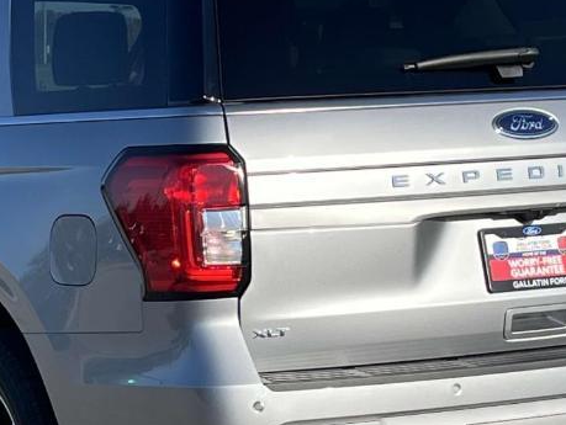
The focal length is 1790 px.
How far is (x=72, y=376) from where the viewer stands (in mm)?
4794

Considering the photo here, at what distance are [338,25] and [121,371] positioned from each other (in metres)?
1.10

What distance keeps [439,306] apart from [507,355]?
10.5 inches

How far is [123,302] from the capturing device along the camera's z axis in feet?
15.2

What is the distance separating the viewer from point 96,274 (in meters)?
4.71

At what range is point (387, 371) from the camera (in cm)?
466

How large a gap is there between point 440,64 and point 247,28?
54cm

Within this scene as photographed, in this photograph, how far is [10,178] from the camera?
5.09 meters

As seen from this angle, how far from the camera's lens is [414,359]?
15.5 feet

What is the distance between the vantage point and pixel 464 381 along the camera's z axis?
470 cm

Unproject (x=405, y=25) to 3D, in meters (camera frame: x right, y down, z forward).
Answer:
(0.33, -0.51, 4.93)

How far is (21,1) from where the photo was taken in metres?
5.42

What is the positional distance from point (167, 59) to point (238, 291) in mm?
671

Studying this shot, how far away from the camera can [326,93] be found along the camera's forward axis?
15.5 feet

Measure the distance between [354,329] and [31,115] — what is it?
122 centimetres

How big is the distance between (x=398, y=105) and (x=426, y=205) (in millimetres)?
275

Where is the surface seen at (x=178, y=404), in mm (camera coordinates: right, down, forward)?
(-266, 489, 4544)

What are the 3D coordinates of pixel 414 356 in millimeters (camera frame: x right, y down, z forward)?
(346, 378, 4713)
